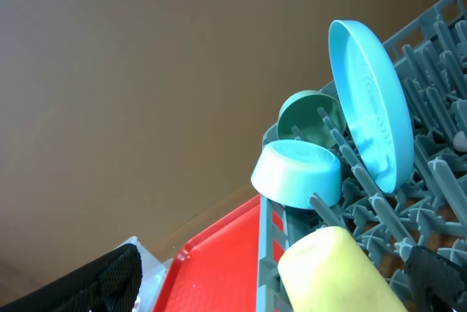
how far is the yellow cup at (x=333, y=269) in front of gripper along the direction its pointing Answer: The yellow cup at (x=333, y=269) is 61 millimeters ahead.
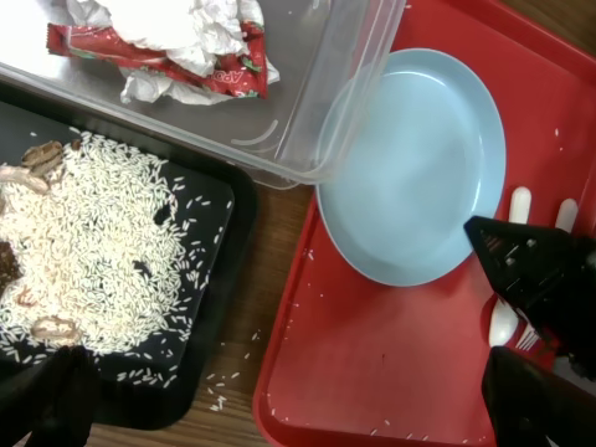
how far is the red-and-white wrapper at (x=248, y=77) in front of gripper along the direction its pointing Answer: The red-and-white wrapper at (x=248, y=77) is 220 millimeters ahead.
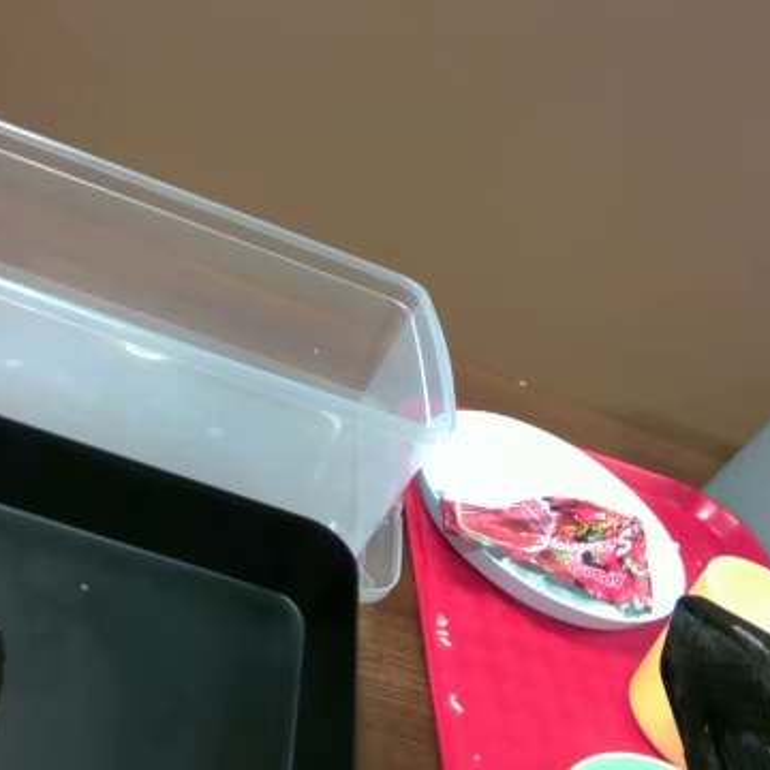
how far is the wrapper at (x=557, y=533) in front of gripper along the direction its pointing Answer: The wrapper at (x=557, y=533) is 242 millimeters ahead.
